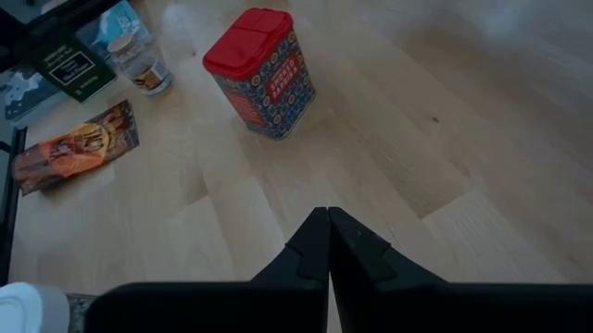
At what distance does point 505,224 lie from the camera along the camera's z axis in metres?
0.189

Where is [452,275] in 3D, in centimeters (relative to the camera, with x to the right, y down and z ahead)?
(9.4, 6.6, 18.3)

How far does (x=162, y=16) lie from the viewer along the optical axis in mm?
445

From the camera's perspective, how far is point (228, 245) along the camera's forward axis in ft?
0.760

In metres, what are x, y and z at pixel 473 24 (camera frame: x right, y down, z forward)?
(0.162, -0.132, 0.276)

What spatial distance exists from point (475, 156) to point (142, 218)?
0.276m

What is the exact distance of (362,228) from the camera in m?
0.085

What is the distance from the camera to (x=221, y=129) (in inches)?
11.56

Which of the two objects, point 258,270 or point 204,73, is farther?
point 204,73

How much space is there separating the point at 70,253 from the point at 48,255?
1.01 inches

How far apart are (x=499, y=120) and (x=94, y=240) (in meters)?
0.352

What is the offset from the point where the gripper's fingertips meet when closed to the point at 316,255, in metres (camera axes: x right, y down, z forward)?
(-0.006, 0.002, -0.041)

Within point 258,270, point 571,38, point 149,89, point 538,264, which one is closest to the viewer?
point 538,264

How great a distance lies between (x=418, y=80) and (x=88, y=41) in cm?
48.3

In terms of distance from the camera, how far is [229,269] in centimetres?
22.2

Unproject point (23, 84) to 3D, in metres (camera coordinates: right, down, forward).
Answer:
(-0.400, -0.121, 0.434)

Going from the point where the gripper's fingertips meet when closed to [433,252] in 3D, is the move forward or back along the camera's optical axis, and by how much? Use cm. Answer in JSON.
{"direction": "forward", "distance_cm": 8.3}

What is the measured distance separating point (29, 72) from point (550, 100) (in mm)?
647

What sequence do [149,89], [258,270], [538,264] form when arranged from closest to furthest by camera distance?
[538,264]
[258,270]
[149,89]

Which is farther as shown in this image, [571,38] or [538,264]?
[571,38]

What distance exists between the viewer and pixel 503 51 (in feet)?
0.831

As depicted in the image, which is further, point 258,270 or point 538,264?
point 258,270

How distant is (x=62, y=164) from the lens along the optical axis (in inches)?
12.18

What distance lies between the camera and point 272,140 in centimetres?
27.0

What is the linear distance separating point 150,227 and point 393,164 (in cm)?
21.0

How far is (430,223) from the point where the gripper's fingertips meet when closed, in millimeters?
122

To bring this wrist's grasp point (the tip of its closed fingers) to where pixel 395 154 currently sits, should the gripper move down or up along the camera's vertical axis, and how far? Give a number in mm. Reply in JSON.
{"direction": "up", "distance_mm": 29}
